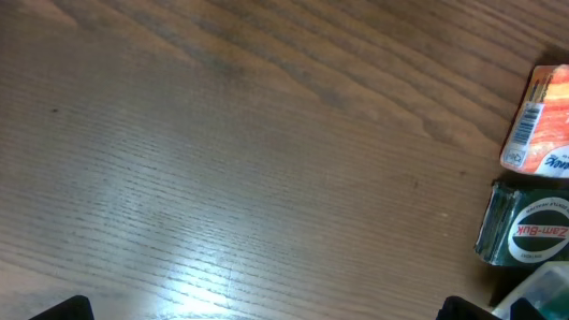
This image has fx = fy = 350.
my fingertips and the orange pack: how far apart?
25.9 cm from the fingertips.
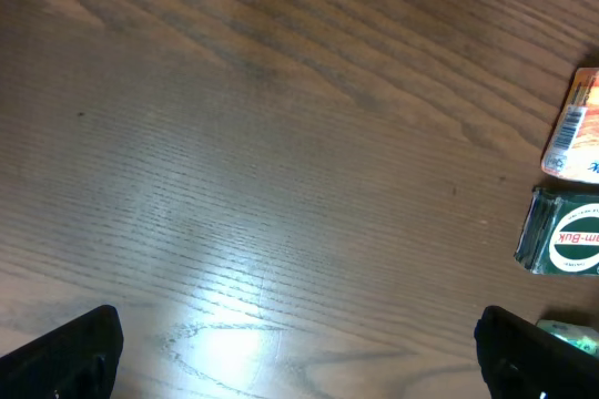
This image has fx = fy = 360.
my fingertips and the orange pack: how far apart?
25.7 cm from the fingertips.
